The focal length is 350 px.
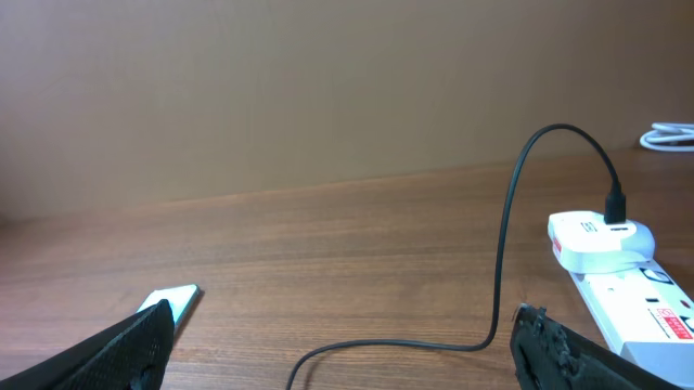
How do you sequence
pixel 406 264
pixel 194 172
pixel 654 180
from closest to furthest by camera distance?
pixel 406 264 → pixel 654 180 → pixel 194 172

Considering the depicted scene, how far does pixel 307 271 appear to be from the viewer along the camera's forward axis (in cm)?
42.5

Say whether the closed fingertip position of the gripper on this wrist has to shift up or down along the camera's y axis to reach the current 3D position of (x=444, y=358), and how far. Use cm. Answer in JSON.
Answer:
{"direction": "down", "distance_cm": 9.9}

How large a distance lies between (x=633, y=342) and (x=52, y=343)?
0.56 meters

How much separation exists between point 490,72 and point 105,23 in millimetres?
635

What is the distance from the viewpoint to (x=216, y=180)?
2.286ft

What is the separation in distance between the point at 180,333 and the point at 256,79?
0.41 meters

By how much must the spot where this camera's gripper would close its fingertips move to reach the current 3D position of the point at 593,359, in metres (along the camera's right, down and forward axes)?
(0.048, -0.004, -0.029)

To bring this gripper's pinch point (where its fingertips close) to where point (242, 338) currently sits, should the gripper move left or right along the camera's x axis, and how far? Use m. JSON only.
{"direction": "left", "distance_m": 0.101}

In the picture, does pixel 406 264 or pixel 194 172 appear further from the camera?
pixel 194 172

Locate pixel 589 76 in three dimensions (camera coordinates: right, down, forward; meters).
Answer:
(0.356, -0.171, 0.505)

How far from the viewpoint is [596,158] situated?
52.2cm

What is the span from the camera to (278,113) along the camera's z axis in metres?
0.61

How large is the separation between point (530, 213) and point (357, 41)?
0.35 meters

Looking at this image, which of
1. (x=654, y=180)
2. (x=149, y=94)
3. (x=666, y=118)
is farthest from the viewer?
(x=149, y=94)

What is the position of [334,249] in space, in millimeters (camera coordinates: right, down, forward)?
(-12, 72, 456)

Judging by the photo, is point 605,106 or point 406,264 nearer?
point 406,264

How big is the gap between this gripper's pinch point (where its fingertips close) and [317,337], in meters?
0.26

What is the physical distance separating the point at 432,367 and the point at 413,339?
3.1 centimetres

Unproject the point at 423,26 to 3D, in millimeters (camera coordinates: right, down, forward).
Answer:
(117, -246, 512)

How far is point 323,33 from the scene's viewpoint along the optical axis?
54.0cm

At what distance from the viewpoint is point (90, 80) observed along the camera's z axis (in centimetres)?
64.3

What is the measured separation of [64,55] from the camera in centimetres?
62.9

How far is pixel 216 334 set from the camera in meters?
0.36

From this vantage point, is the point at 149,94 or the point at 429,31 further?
the point at 149,94

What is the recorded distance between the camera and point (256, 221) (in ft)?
1.88

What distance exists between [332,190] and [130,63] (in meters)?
0.42
